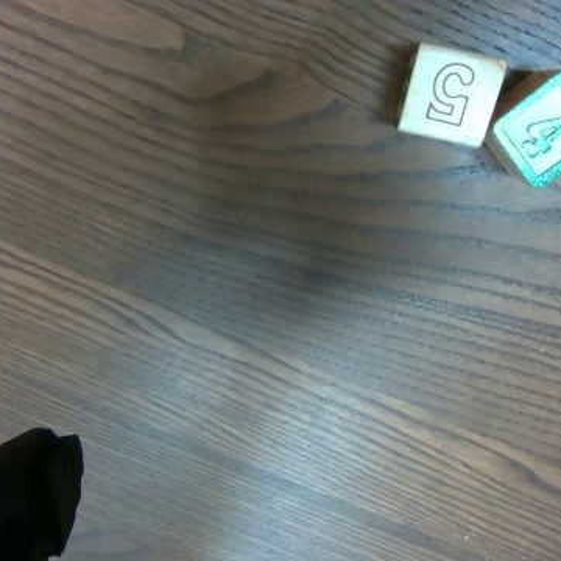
Now find how far the yellow-faced cube @ (457, 77) is from the teal-marked cube @ (547, 131). Report lengths in cm.

3.7

what is distance of the teal-marked cube @ (547, 131) to the camera
Report lengths in cm.

17.4

What gripper opening do I need for the yellow-faced cube @ (457, 77) (cm)?

3.1

